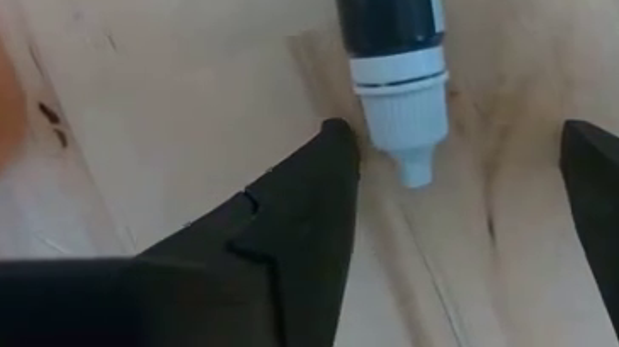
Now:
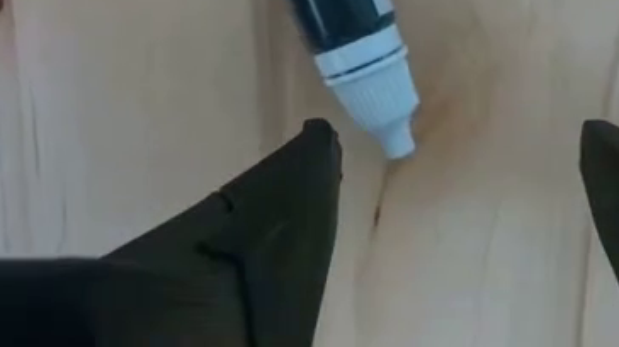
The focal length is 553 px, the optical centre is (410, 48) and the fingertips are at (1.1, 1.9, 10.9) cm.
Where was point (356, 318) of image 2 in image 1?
[503, 337]
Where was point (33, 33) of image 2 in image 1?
[101, 155]
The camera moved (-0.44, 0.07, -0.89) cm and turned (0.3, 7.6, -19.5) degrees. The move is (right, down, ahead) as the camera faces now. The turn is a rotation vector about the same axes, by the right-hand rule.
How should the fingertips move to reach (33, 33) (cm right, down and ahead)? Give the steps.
Match in image 1: (101, 155)
Lens distortion: small
With the camera's turn undone = (101, 155) rotated by (-0.3, -7.6, 19.5) degrees = (-24, 35)
Disparity in x = -24 - 33 = -57 px
Pixels from centre = -24 - 410 = -434 px
Depth = (focal length × move right - pixels from centre × move ahead) / disparity = (553 × (-0.44) - (-434) × (-0.89)) / (-57) = (-243.32 - 386.26) / (-57) = -629.58 / (-57) = 11.0 cm
Right of the camera = (x - centre x) × depth / focal length = (33 - 410) × 11.0 / 553 = -7.5 cm
Down from the camera = (y - centre y) × depth / focal length = (33 - 48) × 11.0 / 553 = -0.3 cm
Offset = (right, down, depth) - fingertips = (-7.5, -0.3, 11.0) - (1.1, 1.9, 10.9) = (-8.6, -2.2, 0.1) cm
Would the fingertips close on that exact spot? no
